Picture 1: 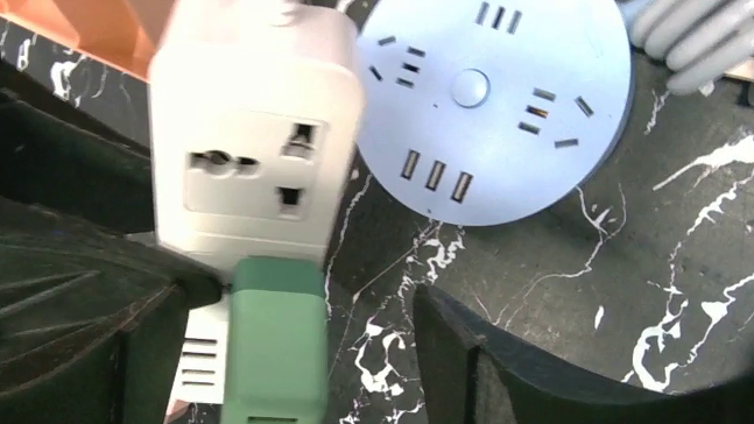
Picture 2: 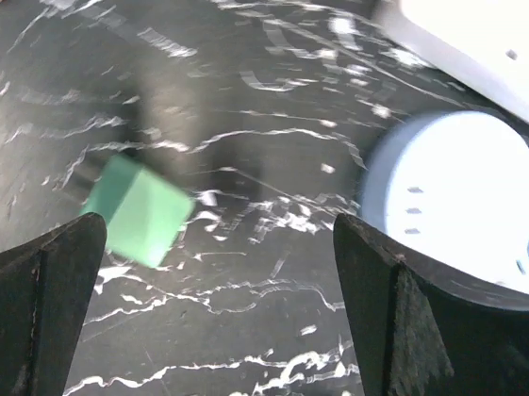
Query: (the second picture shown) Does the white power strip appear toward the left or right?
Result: Right
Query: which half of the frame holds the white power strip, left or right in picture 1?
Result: Left
